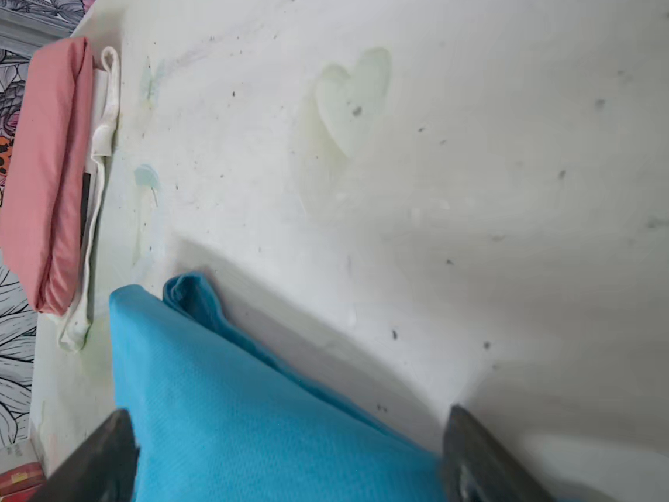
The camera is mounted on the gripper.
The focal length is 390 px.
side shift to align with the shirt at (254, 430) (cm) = left 1
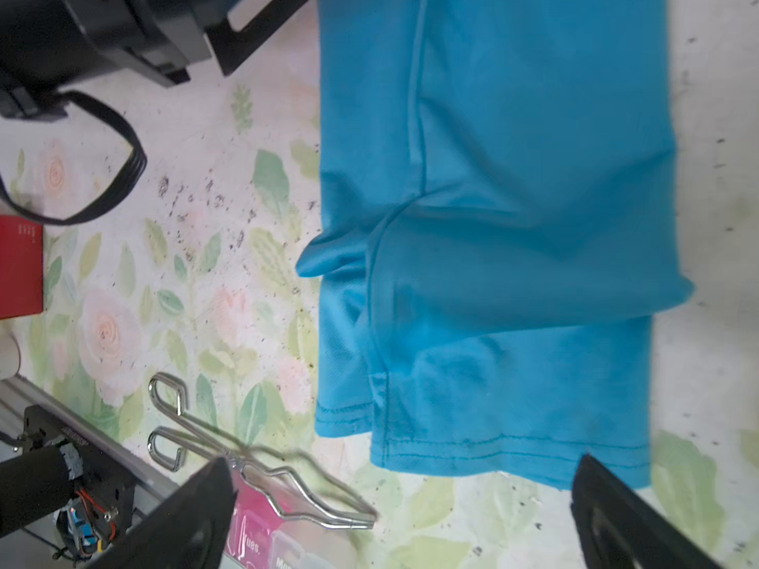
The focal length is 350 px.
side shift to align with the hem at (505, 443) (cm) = right 5
